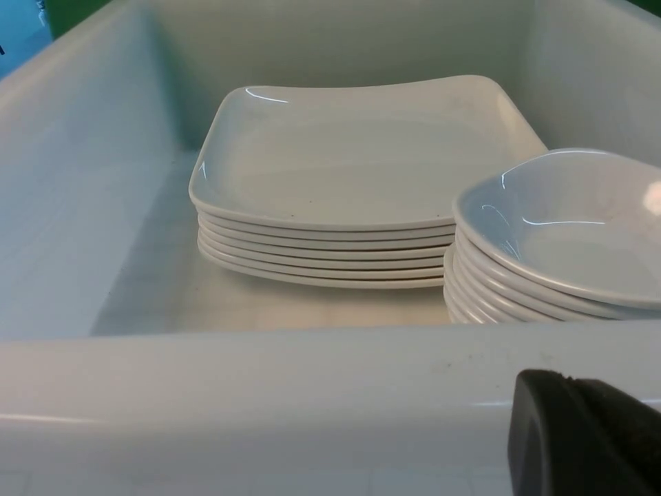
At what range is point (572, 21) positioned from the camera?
482mm

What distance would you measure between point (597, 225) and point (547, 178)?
0.112 feet

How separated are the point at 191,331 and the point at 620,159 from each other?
0.263 meters

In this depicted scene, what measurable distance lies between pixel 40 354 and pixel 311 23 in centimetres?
46.9

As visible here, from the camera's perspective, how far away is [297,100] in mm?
531

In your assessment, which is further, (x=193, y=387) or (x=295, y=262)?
(x=295, y=262)

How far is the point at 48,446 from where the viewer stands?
13.3 centimetres

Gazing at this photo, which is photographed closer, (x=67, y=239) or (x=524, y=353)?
(x=524, y=353)

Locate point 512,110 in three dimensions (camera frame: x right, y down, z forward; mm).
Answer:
(144, -108, 493)

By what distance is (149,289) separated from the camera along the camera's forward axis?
1.397ft

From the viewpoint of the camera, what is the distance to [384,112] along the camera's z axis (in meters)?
0.527

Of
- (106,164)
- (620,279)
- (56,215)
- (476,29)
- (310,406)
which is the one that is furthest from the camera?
(476,29)

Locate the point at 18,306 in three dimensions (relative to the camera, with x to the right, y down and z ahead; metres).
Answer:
(-0.160, 0.030, 0.322)

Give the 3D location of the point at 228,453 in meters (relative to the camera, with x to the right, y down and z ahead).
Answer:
(-0.022, 0.044, 0.133)

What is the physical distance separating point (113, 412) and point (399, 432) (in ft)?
0.200

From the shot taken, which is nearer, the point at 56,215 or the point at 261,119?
the point at 56,215

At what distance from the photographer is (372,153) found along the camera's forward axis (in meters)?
0.476

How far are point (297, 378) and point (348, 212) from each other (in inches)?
11.12

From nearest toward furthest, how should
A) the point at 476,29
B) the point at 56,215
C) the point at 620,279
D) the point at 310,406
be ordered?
the point at 310,406, the point at 620,279, the point at 56,215, the point at 476,29

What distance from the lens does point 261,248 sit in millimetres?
370

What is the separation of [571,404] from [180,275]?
0.379 meters

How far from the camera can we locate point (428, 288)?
0.394 m

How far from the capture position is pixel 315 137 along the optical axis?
49.6 centimetres
